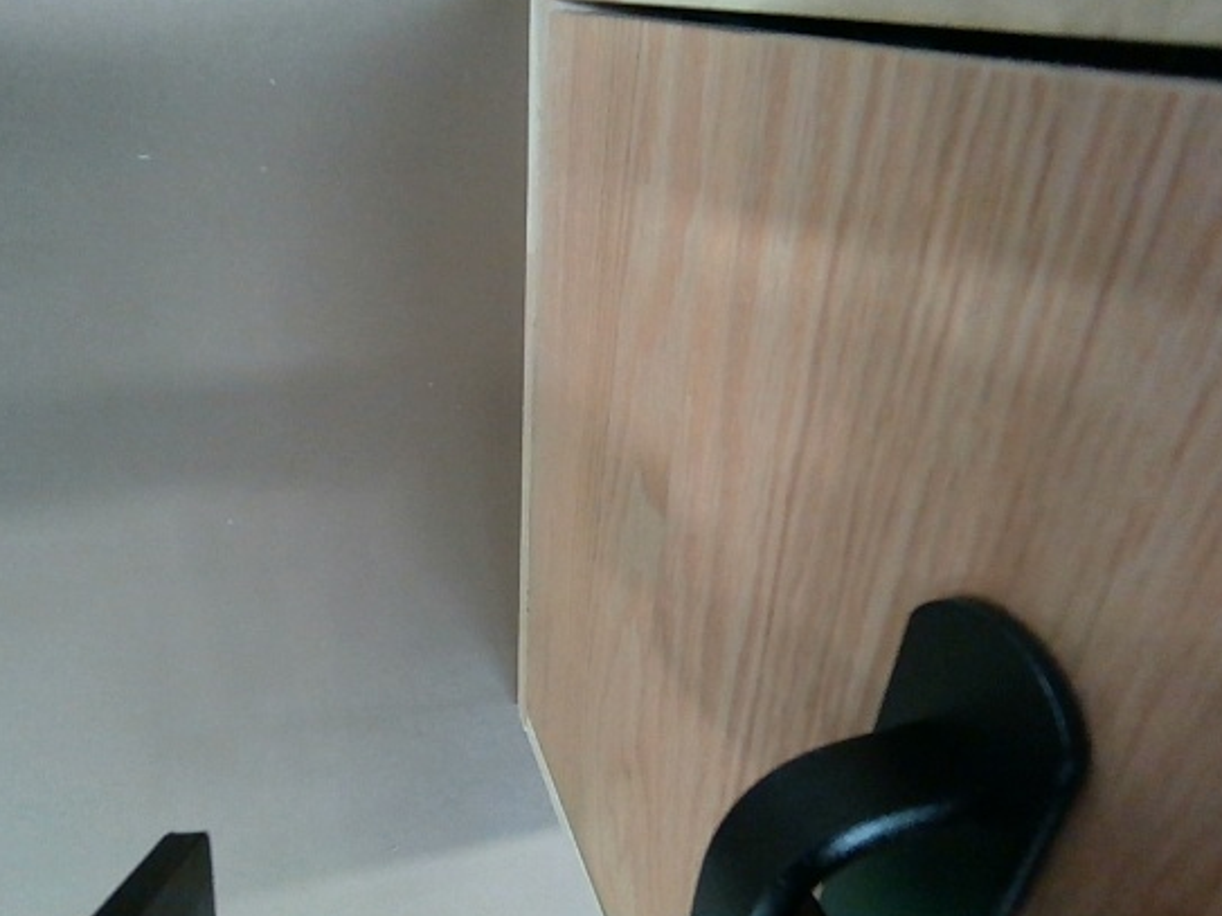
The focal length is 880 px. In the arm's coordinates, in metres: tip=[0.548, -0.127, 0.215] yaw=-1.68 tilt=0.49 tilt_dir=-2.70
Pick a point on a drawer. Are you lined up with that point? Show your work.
Drawer: pixel (881, 464)
Going straight down, the gripper lands at: (343, 369)
Offset right in the image: about 0.074 m
Offset up in the image: about 0.060 m (measured in the arm's xy plane; from this camera angle, the point appears below the landing spot)
Image right, in the arm's axes = (cos(yaw), sin(yaw)) = (cos(-1.68), sin(-1.68)) = (-0.109, -0.994)
Image up, in the arm's axes = (-sin(yaw), cos(yaw)) = (0.994, -0.109)
Move = offset right * image right + offset up * image up = 0.074 * (-0.109, -0.994) + 0.060 * (0.994, -0.109) = (0.052, -0.080) m
Goal = tip + move = (0.548, -0.127) + (0.052, -0.080) = (0.600, -0.207) m
Distance to move = sqrt(0.052^2 + (-0.080)^2) = 0.095 m
Lined up (within 0.02 m)? 0.095 >= 0.02, so no
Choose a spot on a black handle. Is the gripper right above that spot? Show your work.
Black handle: pixel (926, 815)
Going straight down, the gripper lands at: (343, 369)
Offset right in the image: about 0.056 m
Offset up in the image: about 0.032 m (measured in the arm's xy plane; from this camera angle, the point appears below the landing spot)
Image right, in the arm's axes = (cos(yaw), sin(yaw)) = (cos(-1.68), sin(-1.68)) = (-0.109, -0.994)
Image up, in the arm's axes = (-sin(yaw), cos(yaw)) = (0.994, -0.109)
Move = offset right * image right + offset up * image up = 0.056 * (-0.109, -0.994) + 0.032 * (0.994, -0.109) = (0.026, -0.059) m
Goal = tip + move = (0.548, -0.127) + (0.026, -0.059) = (0.574, -0.186) m
Distance to move = sqrt(0.026^2 + (-0.059)^2) = 0.064 m
Lined up (within 0.02 m)? 0.064 >= 0.02, so no
